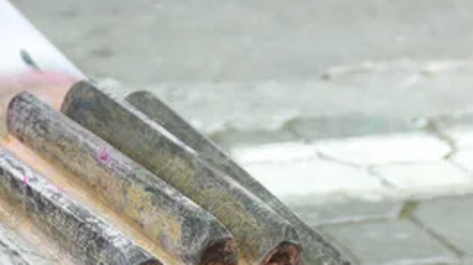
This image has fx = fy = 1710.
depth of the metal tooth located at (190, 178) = 1.39 m
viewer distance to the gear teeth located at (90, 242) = 1.31 m
